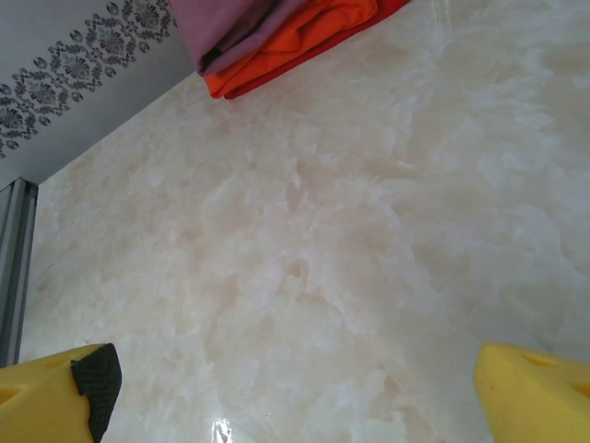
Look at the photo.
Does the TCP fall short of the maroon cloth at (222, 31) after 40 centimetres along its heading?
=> no
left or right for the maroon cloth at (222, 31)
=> left
